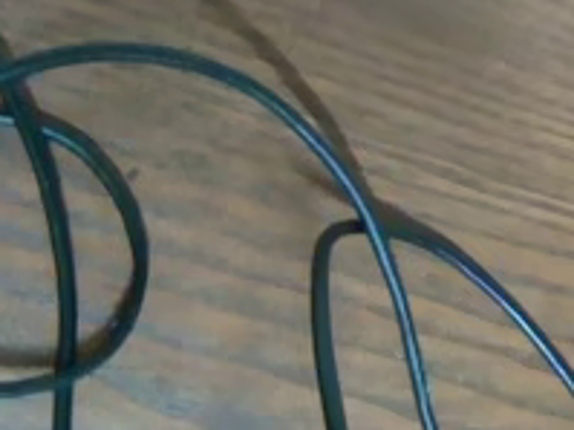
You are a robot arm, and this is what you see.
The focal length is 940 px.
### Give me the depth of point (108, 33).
Looking through the camera, point (108, 33) is about 27.9 cm away.

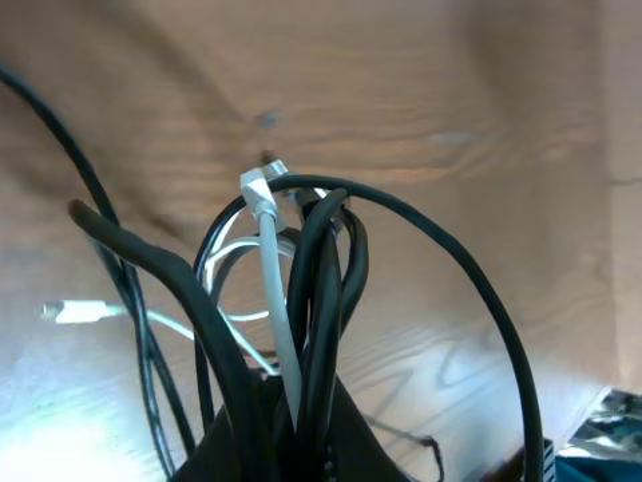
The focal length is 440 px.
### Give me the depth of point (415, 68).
Looking through the camera, point (415, 68) is about 44.3 cm away.

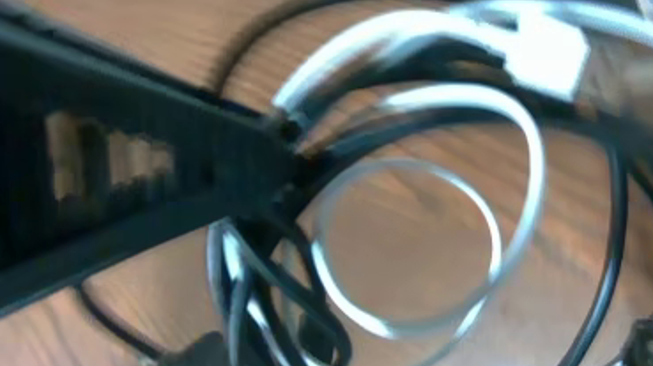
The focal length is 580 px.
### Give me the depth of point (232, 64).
Looking through the camera, point (232, 64) is about 51.6 cm away.

